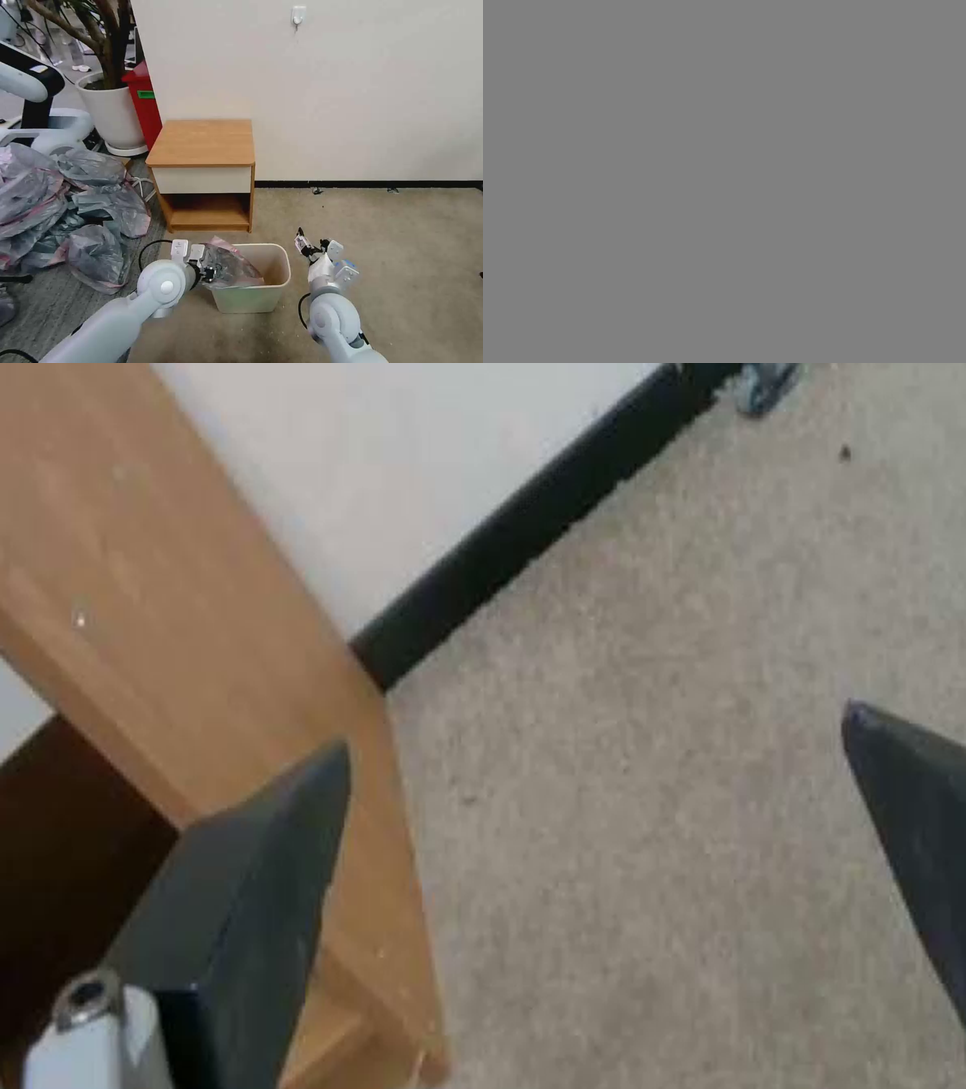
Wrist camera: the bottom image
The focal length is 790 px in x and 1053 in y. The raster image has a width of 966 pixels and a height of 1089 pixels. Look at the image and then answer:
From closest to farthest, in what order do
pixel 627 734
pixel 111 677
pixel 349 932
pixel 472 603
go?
pixel 111 677 → pixel 349 932 → pixel 627 734 → pixel 472 603

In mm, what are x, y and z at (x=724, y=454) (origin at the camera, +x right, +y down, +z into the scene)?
(221, -185, 696)

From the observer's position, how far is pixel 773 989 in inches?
17.18

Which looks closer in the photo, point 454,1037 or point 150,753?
point 150,753

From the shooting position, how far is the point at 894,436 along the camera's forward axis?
0.594 meters

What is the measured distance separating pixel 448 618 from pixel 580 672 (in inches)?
6.95

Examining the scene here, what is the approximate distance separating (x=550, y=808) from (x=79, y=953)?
16.76 inches

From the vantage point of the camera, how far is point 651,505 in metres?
0.718

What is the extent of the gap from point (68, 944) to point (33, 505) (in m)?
0.430

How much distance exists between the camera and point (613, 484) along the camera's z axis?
76.1 cm

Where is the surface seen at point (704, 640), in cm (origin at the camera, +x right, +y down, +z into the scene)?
(17.2, -5.0, 59.8)

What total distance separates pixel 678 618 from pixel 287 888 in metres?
0.548

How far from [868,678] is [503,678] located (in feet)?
1.017

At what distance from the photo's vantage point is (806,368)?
69.6 centimetres

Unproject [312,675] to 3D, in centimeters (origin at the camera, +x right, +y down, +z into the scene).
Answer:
(-13.0, -3.0, 62.1)

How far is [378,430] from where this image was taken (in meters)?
0.678

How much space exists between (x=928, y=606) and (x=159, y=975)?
53.5 centimetres

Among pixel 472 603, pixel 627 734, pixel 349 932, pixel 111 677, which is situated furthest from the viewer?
pixel 472 603

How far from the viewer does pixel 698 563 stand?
0.643 m

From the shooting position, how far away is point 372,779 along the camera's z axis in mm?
636

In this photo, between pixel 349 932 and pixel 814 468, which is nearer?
pixel 349 932

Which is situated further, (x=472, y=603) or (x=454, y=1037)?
(x=472, y=603)

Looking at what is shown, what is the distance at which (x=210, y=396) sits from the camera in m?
0.628
